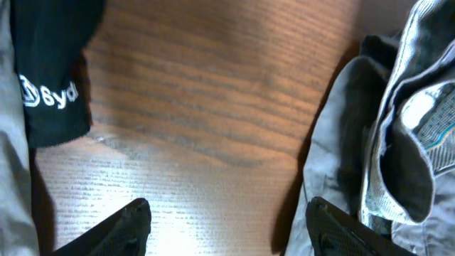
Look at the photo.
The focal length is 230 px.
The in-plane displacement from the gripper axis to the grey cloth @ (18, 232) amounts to 114 millimetres left and 33 millimetres down.
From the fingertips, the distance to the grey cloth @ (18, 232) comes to 120 millimetres.
